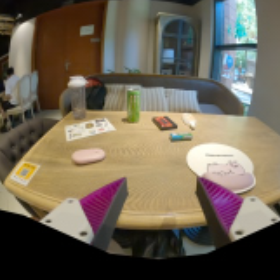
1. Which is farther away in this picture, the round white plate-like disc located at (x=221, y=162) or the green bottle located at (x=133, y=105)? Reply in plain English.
The green bottle is more distant.
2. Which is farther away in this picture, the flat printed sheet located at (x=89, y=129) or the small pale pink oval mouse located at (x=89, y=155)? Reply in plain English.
The flat printed sheet is more distant.
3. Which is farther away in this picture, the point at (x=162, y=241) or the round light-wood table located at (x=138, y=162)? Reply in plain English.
The point at (x=162, y=241) is more distant.
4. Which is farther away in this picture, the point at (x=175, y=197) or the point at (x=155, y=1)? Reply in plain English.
The point at (x=155, y=1) is more distant.
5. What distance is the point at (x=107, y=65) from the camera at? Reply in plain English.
About 2.80 m.
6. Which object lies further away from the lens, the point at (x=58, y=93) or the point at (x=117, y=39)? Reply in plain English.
It's the point at (x=58, y=93).
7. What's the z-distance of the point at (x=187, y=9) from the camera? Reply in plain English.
Approximately 2.37 m.
